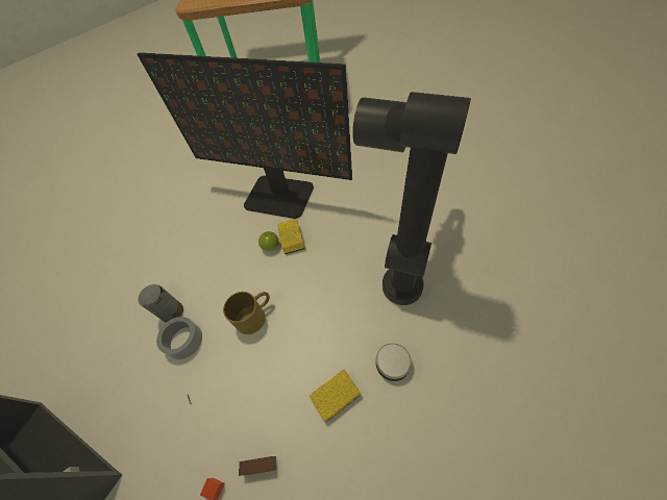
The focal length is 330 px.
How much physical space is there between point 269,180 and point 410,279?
59.6 cm

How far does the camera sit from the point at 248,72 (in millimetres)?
782

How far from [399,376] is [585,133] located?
114.5cm

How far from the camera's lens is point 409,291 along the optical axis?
87.7 cm

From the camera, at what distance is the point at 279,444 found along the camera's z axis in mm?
738

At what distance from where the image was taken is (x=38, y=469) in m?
0.741

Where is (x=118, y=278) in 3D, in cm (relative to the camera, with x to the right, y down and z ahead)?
(-68.4, 9.1, 103.3)

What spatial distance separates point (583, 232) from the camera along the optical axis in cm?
96.8

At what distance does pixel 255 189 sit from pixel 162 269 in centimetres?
41.4

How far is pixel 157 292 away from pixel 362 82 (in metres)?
1.265

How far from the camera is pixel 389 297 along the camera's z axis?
0.889 m

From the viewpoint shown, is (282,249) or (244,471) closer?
(244,471)

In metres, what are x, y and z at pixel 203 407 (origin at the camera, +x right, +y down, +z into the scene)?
(-0.318, 0.387, 0.796)

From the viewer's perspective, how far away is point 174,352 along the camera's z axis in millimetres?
831

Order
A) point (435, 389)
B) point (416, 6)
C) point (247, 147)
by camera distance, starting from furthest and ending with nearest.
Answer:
point (416, 6), point (247, 147), point (435, 389)

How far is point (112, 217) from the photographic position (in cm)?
118.6

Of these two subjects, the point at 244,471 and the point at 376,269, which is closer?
the point at 244,471
